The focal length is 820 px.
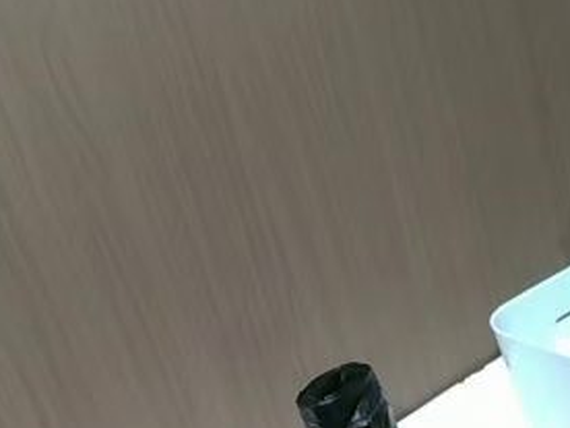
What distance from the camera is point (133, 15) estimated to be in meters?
0.534

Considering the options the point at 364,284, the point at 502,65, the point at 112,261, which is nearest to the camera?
the point at 112,261

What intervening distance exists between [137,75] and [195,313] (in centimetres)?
17.0

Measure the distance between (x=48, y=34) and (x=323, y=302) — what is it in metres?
0.281

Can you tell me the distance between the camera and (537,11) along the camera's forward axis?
707 mm

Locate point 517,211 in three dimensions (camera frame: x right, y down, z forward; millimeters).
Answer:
(200, -1, 719)

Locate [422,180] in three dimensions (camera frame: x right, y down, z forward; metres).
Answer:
(0.109, -0.026, 0.665)

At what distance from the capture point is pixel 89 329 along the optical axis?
53.8 cm

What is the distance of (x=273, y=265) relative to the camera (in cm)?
60.5

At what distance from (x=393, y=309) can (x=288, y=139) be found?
0.169m

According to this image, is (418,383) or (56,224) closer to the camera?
(56,224)

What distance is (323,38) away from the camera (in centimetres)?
60.6

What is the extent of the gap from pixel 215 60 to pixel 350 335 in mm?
238

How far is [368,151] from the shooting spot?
2.087 ft

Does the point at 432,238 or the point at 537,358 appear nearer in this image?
the point at 537,358

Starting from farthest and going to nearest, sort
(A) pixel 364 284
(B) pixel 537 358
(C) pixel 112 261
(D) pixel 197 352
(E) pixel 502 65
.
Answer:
(E) pixel 502 65, (A) pixel 364 284, (D) pixel 197 352, (C) pixel 112 261, (B) pixel 537 358

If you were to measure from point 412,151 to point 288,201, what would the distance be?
0.385ft

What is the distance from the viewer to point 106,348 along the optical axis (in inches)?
21.47

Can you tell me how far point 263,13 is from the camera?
1.904 ft

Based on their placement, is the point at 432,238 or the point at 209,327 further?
the point at 432,238

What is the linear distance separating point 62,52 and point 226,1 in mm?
121

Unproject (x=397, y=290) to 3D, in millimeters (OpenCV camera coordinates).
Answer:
(90, 62, 663)

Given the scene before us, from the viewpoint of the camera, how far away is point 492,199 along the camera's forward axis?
0.703 m
